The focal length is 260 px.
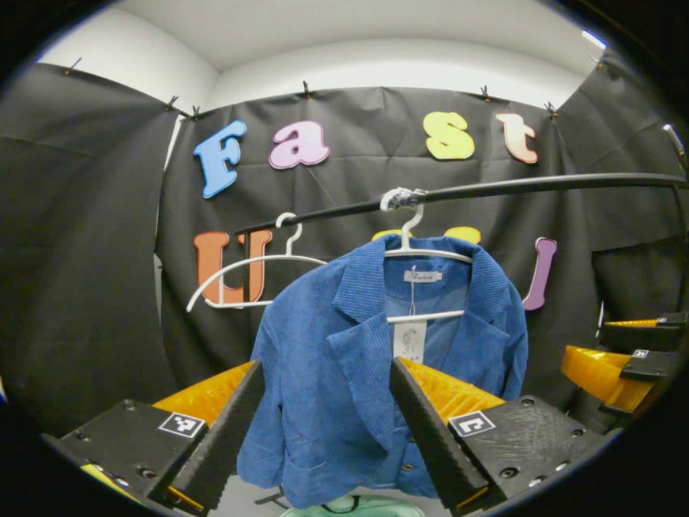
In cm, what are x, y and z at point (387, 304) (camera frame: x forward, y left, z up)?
(31.1, -5.5, -6.6)

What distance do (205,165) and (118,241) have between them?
46.6 cm

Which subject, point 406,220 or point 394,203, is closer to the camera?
point 394,203

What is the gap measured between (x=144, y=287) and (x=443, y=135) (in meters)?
1.217

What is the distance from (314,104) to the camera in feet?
2.681

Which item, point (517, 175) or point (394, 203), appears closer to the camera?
point (394, 203)

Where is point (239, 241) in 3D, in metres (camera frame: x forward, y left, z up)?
(0.797, 0.355, 0.064)

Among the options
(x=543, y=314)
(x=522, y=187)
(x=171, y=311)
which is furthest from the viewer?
(x=171, y=311)

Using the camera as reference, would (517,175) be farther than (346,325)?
Yes

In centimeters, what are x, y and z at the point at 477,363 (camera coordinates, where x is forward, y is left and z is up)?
(27.0, -17.5, -15.5)

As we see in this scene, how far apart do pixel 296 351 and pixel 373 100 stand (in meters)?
0.970

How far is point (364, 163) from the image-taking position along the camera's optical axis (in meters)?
0.765

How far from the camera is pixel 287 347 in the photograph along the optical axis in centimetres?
28.2

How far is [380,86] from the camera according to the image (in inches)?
31.16

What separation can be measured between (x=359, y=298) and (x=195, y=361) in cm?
86.4

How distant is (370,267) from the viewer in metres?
0.284

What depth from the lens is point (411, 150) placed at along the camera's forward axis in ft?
2.492

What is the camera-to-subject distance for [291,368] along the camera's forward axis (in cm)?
27.5

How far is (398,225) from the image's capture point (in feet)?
2.444

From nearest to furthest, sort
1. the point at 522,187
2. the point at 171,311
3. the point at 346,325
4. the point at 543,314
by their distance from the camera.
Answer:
1. the point at 522,187
2. the point at 346,325
3. the point at 543,314
4. the point at 171,311

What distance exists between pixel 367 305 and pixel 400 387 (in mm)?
155

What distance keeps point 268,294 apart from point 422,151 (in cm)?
73.7

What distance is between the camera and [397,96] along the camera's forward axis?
2.548 ft
